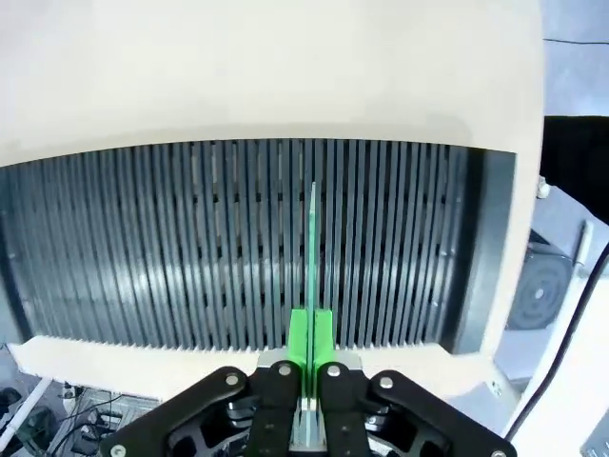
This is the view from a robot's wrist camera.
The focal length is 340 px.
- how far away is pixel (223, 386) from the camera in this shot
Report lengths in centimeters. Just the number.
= 9.4
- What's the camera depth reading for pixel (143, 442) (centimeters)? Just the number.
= 6.9
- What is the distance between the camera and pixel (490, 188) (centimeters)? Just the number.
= 22.8
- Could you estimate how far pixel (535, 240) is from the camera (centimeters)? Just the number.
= 92.1
